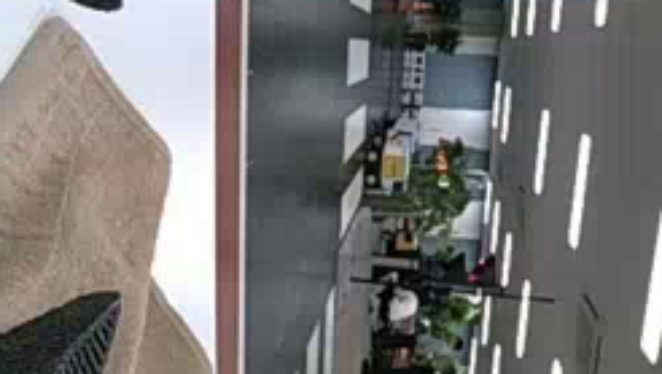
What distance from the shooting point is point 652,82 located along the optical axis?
447.2cm

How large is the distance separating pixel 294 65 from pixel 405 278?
4.881 meters

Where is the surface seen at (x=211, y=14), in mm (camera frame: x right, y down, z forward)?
(-115, -167, 556)

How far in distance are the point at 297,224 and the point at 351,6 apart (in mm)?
2935

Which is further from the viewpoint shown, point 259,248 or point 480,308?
point 480,308

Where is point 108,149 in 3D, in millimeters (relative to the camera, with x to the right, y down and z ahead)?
(-144, -25, 382)

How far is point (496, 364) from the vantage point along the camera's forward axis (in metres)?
8.485

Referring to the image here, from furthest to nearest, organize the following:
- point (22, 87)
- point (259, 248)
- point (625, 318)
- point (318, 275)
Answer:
1. point (318, 275)
2. point (625, 318)
3. point (259, 248)
4. point (22, 87)

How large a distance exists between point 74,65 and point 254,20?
304.8 centimetres

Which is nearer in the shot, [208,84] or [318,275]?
[208,84]

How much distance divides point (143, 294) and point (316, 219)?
16.656ft

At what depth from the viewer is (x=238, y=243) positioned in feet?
10.769

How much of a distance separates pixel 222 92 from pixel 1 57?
259.6 cm

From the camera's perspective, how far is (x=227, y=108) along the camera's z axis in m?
2.939

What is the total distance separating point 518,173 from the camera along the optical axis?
8.877m

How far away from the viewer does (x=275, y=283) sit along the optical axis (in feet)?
13.652

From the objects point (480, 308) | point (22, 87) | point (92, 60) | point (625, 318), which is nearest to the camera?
point (22, 87)

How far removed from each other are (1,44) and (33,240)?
108 mm

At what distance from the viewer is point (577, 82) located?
6857mm

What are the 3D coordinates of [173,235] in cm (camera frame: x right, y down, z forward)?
(-13.7, 4.1, 51.6)

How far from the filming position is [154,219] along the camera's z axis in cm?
41.4

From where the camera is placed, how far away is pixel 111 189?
0.378 meters
